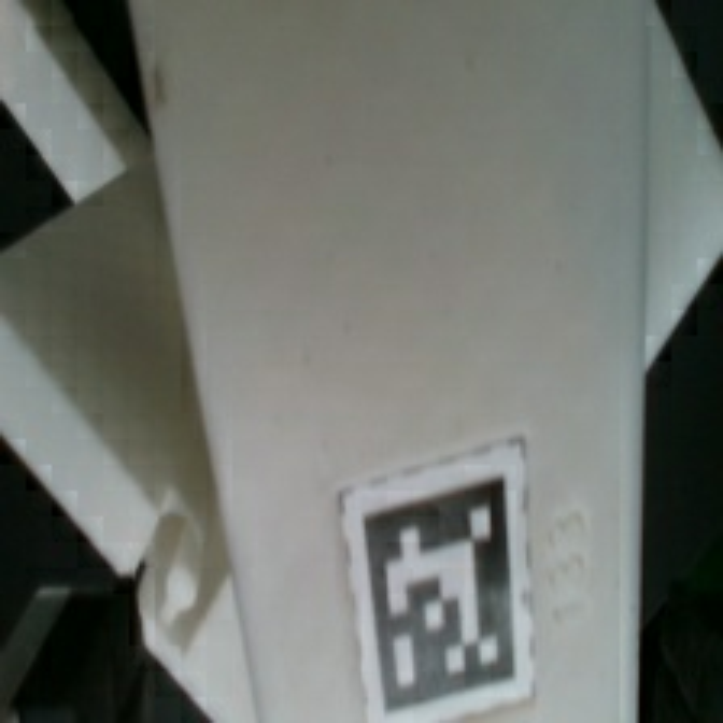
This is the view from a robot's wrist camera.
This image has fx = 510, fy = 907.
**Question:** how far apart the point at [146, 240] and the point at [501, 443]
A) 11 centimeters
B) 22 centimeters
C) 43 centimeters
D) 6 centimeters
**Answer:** A

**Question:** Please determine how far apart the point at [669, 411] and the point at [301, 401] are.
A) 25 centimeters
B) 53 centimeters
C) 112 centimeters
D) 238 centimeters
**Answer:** A

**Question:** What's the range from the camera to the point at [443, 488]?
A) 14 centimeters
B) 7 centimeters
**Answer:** B

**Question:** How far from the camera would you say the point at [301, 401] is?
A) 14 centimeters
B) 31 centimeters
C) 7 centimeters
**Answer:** C

